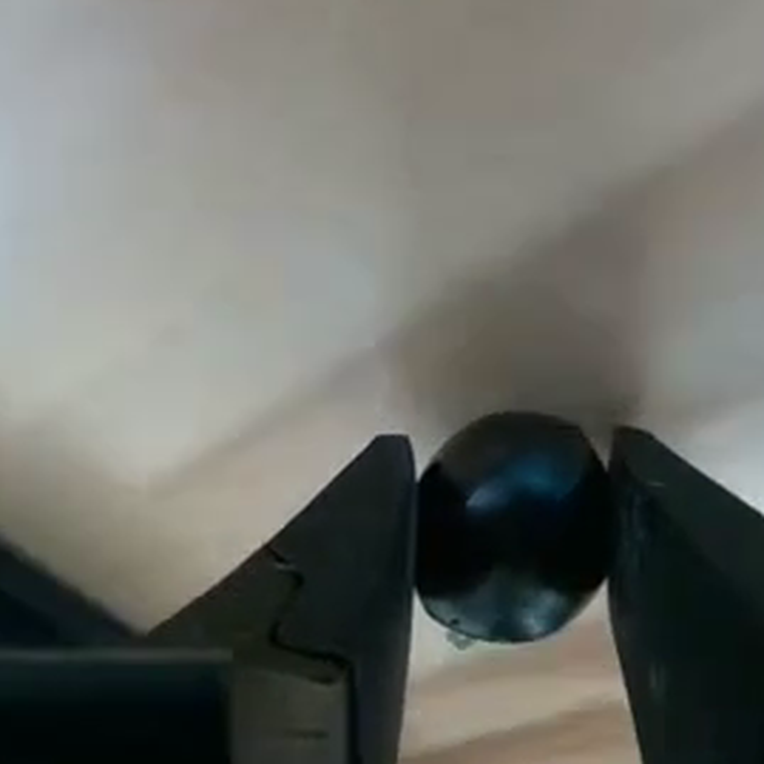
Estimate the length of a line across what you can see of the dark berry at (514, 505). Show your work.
Real size ≈ 2.4 cm
Opposite edges: (514, 413), (514, 643)
Size in the image = 643 − 413 = 230 px
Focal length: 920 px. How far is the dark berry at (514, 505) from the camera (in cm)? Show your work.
Distance from the camera = focal length × real size / size in the image = 920 × 2.4 / 230 = 9.6 cm
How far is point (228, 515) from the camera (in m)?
0.12
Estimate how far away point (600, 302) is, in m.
0.09
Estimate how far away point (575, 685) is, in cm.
13.2
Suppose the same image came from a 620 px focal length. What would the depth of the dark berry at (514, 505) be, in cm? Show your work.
Distance from the camera = focal length × real size / size in the image = 620 × 2.4 / 230 = 6.5 cm
